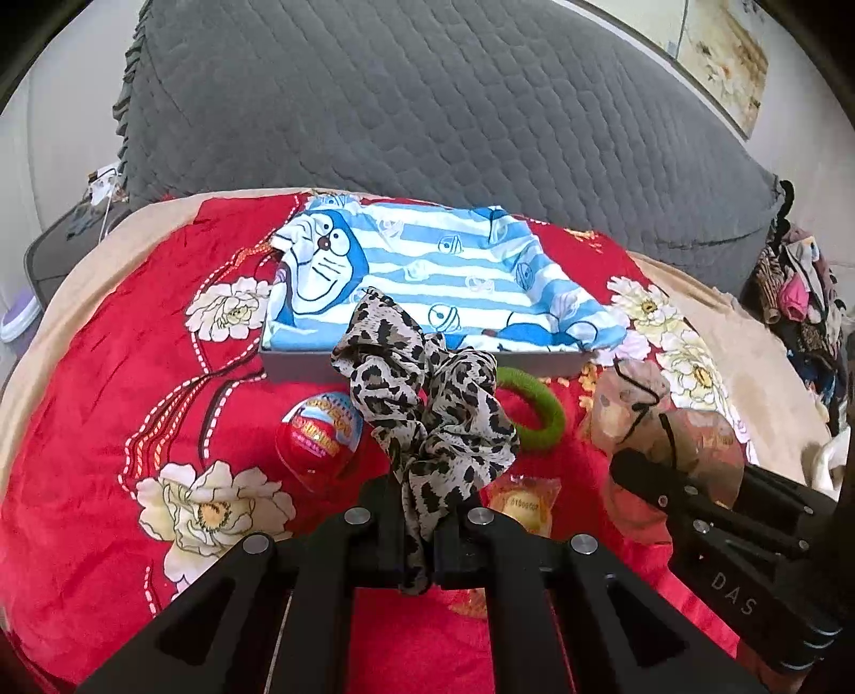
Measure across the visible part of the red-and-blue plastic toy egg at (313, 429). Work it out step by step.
Physical size ~ 5.2 cm
Edges: (292, 408), (347, 463)
Size in the image = sqrt((347 - 292)**2 + (463 - 408)**2) = 78 px
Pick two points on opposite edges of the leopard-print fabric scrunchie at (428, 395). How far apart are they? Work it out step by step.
Physical size ~ 4.0 cm
Edges: (380, 445), (503, 409)
Size in the image = sqrt((503 - 380)**2 + (445 - 409)**2) = 128 px
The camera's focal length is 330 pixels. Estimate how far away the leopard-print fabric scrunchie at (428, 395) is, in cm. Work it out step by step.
Depth = focal length * physical size / size in the image = 330 * 4.0 / 128 = 10.3 cm
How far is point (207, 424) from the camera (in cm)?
20.3
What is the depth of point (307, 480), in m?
0.20
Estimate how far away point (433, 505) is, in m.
0.08
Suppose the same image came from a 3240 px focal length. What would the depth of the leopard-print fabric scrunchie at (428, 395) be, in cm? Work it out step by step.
Depth = focal length * physical size / size in the image = 3240 * 4.0 / 128 = 101.2 cm
